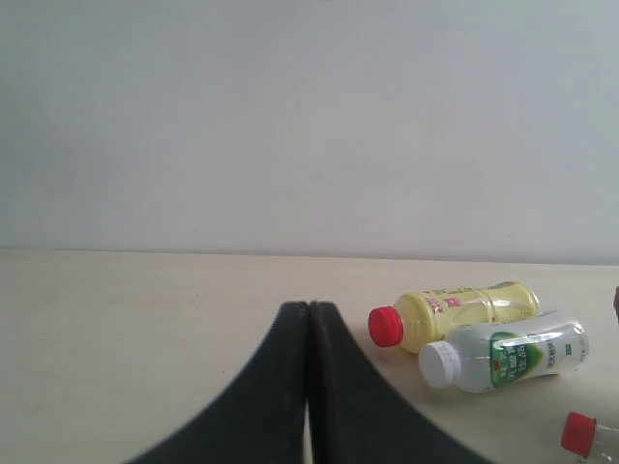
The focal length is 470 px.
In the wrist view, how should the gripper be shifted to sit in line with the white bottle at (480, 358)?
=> Right 15.5 centimeters, down 20.7 centimeters.
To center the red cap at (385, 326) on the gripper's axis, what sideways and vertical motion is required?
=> Right 7.8 centimeters, down 21.2 centimeters.
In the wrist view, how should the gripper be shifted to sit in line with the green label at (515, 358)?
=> Right 19.1 centimeters, down 21.3 centimeters.
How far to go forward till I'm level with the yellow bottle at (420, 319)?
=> Approx. 31.8 centimeters.
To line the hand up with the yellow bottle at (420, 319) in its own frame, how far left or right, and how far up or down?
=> Right 11.4 centimeters, down 20.4 centimeters.
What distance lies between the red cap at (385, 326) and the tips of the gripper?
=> Approx. 38.9 centimeters.
